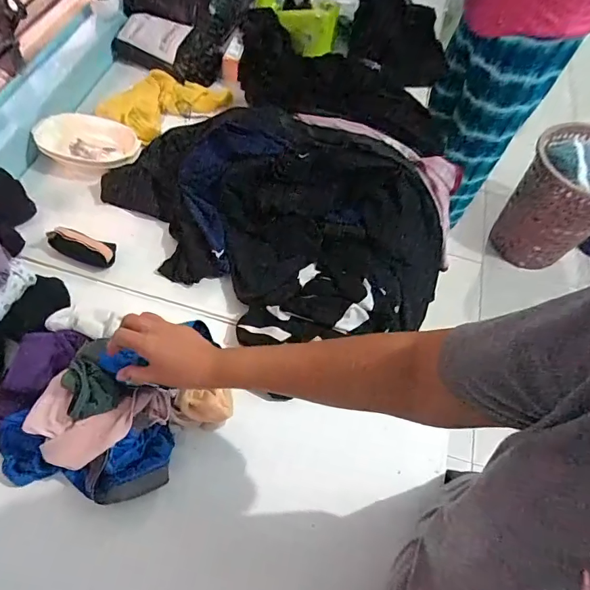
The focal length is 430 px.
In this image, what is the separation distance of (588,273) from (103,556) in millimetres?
1953

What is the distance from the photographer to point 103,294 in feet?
2.116

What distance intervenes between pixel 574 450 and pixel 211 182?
631 mm

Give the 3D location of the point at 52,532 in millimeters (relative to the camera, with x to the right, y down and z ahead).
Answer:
(-291, 284, 449)

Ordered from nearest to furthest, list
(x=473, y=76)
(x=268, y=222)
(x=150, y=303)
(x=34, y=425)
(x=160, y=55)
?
(x=34, y=425) → (x=150, y=303) → (x=268, y=222) → (x=160, y=55) → (x=473, y=76)

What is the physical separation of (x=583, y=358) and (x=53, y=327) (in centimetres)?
57.2

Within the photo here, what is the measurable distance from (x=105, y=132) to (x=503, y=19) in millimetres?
854

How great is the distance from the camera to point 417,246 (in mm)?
779

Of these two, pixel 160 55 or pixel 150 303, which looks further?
pixel 160 55

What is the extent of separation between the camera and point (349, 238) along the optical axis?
0.737m

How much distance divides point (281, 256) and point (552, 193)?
1.147 meters

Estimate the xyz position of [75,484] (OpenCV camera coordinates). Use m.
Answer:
(-0.273, 0.235, 0.478)

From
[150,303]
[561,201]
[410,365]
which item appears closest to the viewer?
[410,365]

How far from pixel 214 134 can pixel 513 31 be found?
2.454 feet

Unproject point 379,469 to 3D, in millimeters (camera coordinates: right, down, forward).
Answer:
(110, 231, 557)

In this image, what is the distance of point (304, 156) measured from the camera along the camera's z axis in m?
0.746

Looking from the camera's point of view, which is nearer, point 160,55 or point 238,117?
point 238,117

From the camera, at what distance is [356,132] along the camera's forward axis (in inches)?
31.08

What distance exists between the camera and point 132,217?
29.29 inches

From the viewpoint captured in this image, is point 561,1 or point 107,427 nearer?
point 107,427

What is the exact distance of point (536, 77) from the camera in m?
1.179

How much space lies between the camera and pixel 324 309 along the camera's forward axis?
64.9 cm

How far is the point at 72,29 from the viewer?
3.010 ft
